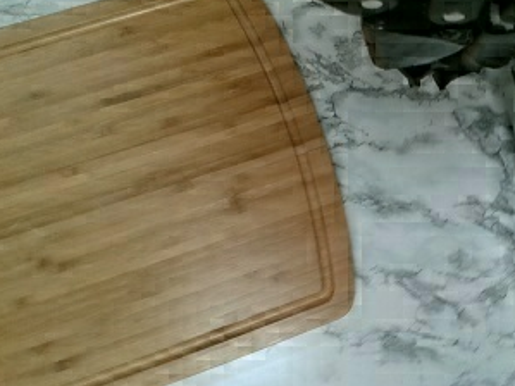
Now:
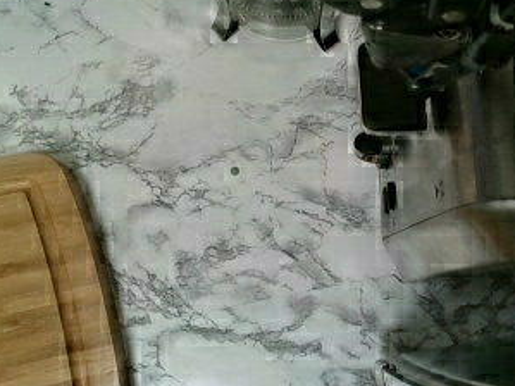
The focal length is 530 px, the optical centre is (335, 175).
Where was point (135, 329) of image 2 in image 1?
[314, 93]
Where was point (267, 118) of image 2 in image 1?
out of view
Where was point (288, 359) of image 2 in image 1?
[427, 104]
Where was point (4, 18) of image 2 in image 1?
out of view
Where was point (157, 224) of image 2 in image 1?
[315, 19]
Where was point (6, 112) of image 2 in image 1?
out of view
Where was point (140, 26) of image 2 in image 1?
out of view
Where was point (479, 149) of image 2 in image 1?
out of view
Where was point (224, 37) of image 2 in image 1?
out of view
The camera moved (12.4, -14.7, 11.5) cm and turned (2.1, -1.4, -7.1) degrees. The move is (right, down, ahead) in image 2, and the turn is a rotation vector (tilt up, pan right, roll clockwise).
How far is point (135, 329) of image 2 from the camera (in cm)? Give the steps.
Match in image 1: (314, 93)
Lens distortion: small
Corrected for the turn = (314, 93) rotated by (-2.1, 1.4, 7.1) degrees = (336, 112)
Disparity in y = 112 - 329 = -217 px
Pixels from centre = 112 - 175 = -63 px
Depth = (focal length * move down - pixels from centre * move ahead) / disparity = (530 * (-14.7) - (-63) * 11.5) / (-217) = (-7791 - (-724.5)) / (-217) = -7066.5 / (-217) = 32.6 cm
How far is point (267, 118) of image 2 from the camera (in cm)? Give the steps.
Match in image 1: out of view, so can't triangulate
Estimated depth ≈ 36.1 cm
